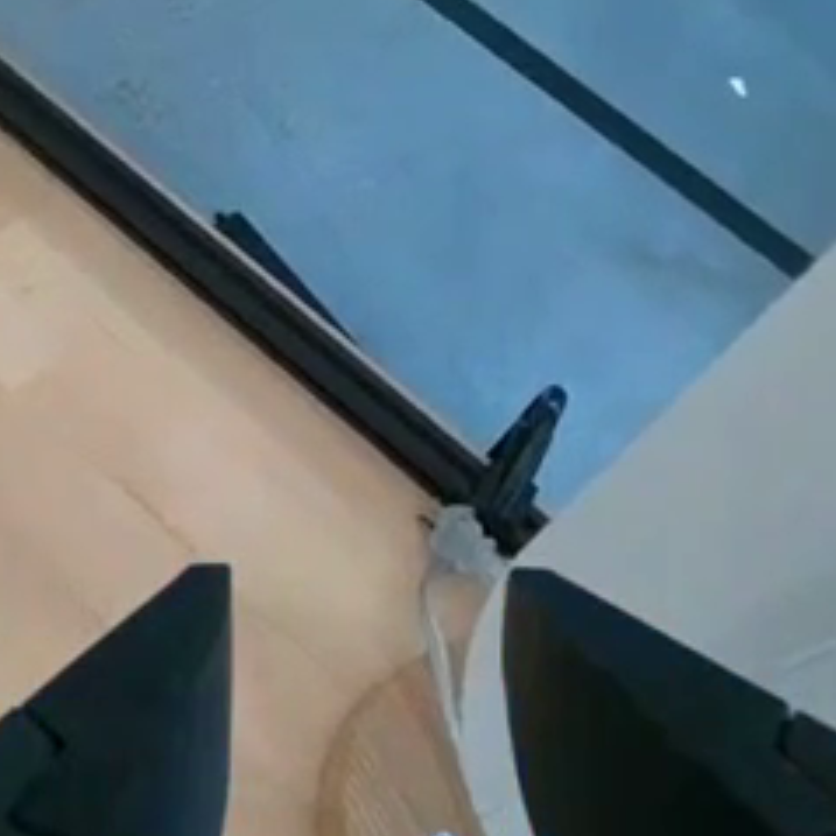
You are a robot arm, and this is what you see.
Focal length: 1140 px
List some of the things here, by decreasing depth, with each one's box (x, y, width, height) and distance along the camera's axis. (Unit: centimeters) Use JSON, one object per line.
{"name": "black clamp", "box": [469, 385, 98, 171], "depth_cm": 50.8}
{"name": "coiled white cable", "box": [420, 504, 84, 248], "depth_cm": 50.6}

